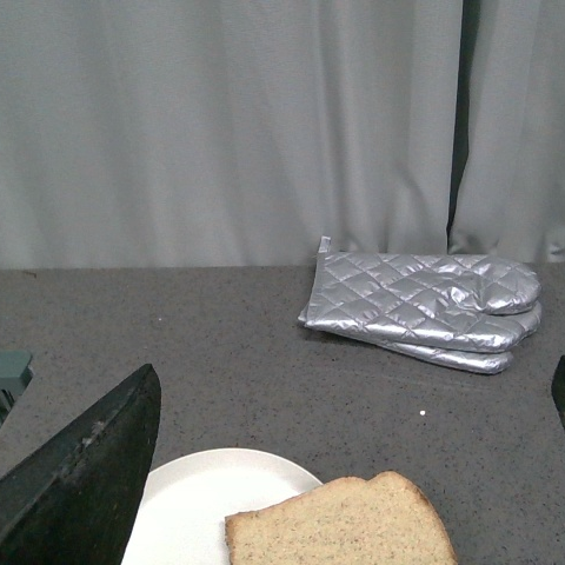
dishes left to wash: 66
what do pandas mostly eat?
pandas mostly eat bamboo.

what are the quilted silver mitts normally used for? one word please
protection

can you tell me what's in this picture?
bread lies partly over a white plate on a speckled grey surface, with shiny silver oven mitts further back in front of a pale curtain.

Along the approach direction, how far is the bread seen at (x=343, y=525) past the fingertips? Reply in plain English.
The bread seen at (x=343, y=525) is 10.3 centimeters ahead.

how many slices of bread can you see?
there is one slice of bread.

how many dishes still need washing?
66 dishes

